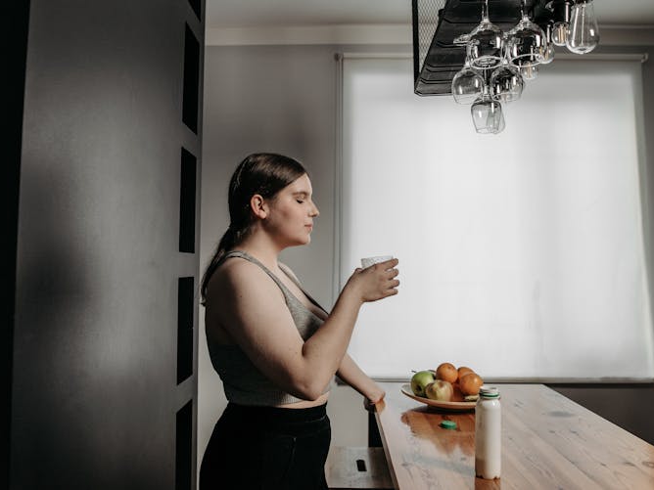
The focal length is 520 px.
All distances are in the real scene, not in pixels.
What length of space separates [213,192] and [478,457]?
2.29 metres

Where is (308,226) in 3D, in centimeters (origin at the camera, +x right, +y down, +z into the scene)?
(-5, -5, 136)

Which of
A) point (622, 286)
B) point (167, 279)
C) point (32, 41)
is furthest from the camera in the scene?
point (622, 286)

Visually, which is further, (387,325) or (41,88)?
(387,325)

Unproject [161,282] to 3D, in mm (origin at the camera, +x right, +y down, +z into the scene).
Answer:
(-411, 92, 1307)

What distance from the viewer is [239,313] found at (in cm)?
113

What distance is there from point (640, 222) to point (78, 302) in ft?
9.83

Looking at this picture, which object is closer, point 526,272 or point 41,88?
point 41,88

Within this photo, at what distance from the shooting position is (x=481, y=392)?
3.63 feet

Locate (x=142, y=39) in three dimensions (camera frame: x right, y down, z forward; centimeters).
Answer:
(-41, -46, 118)

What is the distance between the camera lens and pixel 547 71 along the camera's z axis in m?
2.99

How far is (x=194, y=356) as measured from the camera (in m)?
1.63

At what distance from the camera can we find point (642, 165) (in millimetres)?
2938

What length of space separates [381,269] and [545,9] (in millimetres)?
792

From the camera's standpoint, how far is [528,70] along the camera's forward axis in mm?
1498

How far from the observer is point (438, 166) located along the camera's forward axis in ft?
9.73

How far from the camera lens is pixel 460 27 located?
148cm

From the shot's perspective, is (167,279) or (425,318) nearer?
(167,279)

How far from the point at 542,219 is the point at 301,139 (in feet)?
4.77

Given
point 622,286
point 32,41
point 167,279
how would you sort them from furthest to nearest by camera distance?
point 622,286 → point 167,279 → point 32,41

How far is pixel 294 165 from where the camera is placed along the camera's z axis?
1.34 meters

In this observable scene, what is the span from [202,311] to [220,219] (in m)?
0.54

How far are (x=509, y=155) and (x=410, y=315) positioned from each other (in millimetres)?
1075
